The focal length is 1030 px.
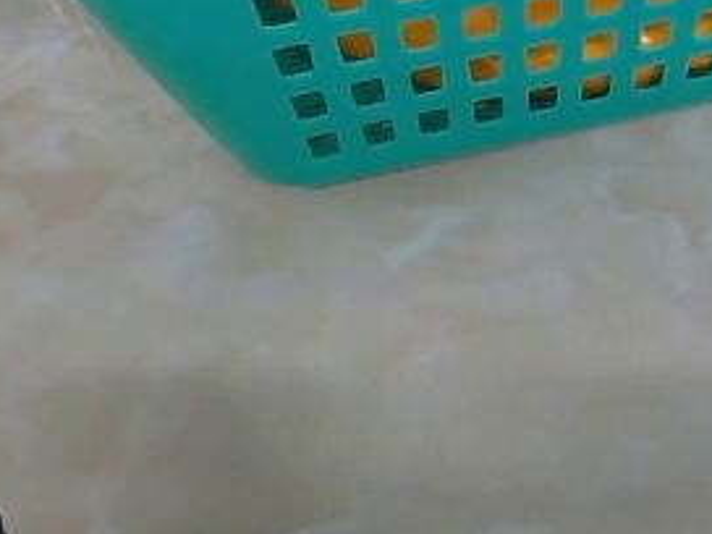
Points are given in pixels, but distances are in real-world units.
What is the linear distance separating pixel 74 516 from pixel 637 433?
9.6 centimetres

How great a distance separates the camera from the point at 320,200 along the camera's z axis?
21.7 centimetres

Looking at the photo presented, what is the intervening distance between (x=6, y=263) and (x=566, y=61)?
121 mm

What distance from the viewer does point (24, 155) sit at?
24.2cm

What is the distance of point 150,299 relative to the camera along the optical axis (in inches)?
8.28

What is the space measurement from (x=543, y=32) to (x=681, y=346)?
0.200 ft

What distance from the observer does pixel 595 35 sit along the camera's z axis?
0.603 feet

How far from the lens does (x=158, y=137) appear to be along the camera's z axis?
0.779 ft

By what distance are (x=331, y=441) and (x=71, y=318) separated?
6.1cm

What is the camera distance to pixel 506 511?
0.554 feet

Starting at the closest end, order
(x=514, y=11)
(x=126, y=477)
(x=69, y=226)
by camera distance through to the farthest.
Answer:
(x=514, y=11) < (x=126, y=477) < (x=69, y=226)

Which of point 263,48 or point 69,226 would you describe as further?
point 69,226

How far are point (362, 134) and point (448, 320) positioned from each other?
0.127ft

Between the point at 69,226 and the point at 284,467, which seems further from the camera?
the point at 69,226

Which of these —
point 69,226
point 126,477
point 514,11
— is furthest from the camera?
point 69,226

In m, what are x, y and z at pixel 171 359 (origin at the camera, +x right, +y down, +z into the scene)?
(-0.034, 0.017, 0.200)

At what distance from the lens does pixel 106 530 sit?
0.596 ft

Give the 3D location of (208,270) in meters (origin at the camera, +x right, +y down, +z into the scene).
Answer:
(-0.029, 0.000, 0.212)

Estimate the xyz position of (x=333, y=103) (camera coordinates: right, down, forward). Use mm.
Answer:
(-4, -29, 185)

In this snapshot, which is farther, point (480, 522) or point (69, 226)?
point (69, 226)

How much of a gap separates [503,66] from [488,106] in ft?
0.062

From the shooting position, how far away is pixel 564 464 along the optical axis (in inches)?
6.75

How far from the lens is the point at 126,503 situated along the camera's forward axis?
7.25 inches
